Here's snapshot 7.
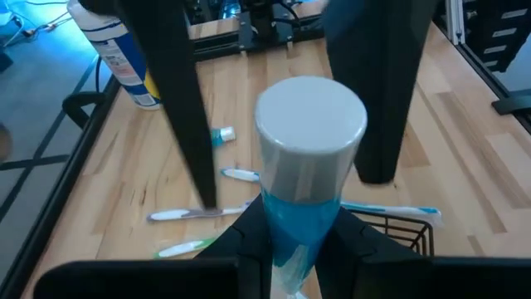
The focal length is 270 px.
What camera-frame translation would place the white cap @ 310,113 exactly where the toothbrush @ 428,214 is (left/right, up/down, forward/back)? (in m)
0.190 right, 0.084 down, 0.276 forward
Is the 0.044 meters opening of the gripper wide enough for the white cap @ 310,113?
yep
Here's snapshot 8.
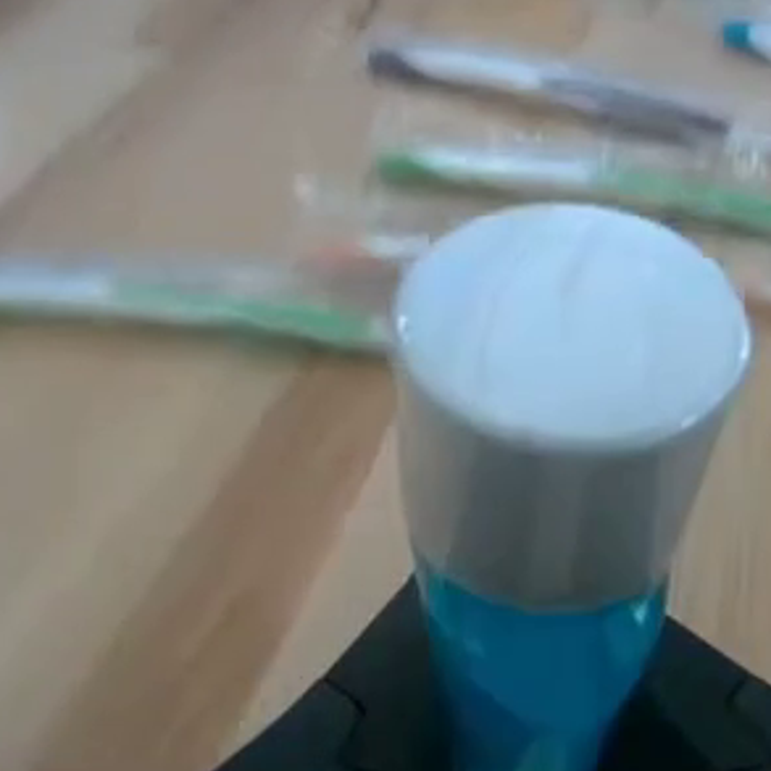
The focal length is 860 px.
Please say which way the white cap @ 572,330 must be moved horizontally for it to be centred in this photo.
left
